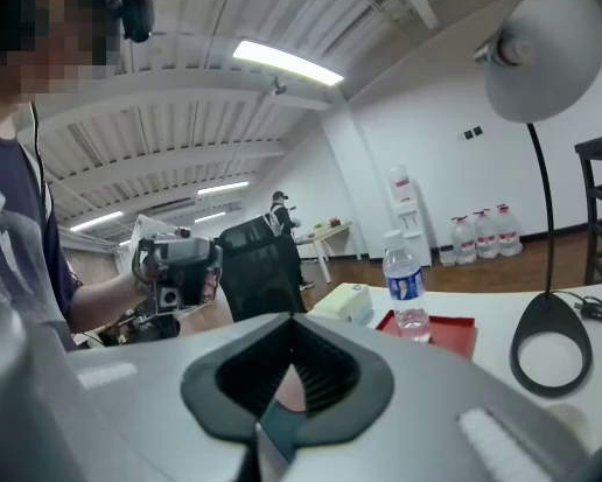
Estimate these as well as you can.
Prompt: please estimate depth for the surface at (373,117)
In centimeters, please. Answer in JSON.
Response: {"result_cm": 208}

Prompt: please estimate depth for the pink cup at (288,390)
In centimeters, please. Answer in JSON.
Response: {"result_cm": 18}

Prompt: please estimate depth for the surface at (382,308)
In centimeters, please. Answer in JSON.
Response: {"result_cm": 45}

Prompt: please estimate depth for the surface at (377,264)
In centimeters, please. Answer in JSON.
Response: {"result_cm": 272}

